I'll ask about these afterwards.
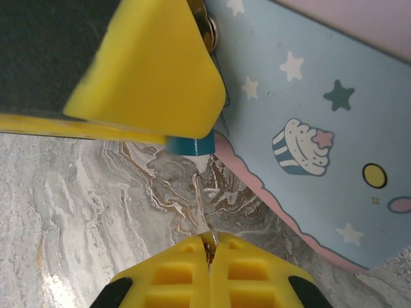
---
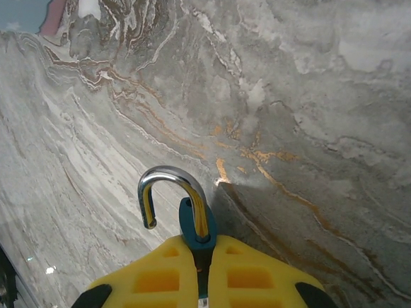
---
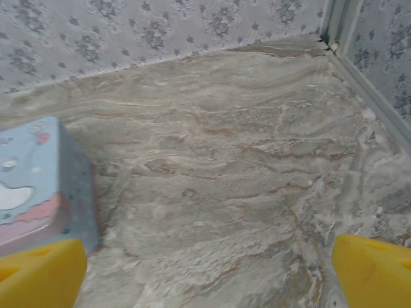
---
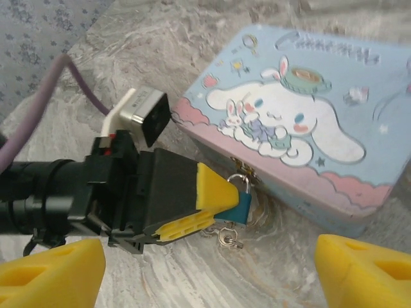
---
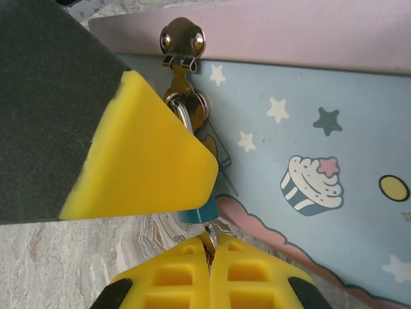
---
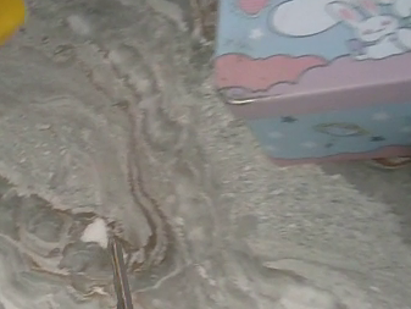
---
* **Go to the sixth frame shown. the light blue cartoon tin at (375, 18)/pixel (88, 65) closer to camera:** The light blue cartoon tin at (375, 18)
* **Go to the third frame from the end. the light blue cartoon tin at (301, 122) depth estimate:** 17.3 centimeters
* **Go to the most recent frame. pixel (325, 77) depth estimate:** 19.2 centimeters
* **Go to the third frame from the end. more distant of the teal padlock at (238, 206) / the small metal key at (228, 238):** The small metal key
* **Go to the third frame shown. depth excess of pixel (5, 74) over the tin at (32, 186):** 23.9 centimeters
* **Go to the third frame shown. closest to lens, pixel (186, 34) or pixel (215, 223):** Pixel (215, 223)
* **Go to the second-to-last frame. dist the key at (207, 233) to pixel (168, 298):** 3.2 centimeters
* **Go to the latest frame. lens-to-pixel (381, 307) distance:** 22.1 centimeters
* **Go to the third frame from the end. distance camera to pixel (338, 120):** 16.4 centimeters
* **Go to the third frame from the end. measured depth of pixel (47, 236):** 17.2 centimeters
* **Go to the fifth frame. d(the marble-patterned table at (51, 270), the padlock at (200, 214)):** 18.8 centimeters
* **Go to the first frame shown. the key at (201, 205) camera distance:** 14.9 centimeters
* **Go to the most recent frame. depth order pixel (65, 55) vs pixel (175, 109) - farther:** Pixel (65, 55)
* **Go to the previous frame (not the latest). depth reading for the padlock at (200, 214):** 7.9 centimeters
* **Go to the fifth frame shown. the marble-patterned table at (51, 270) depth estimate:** 20.0 centimeters
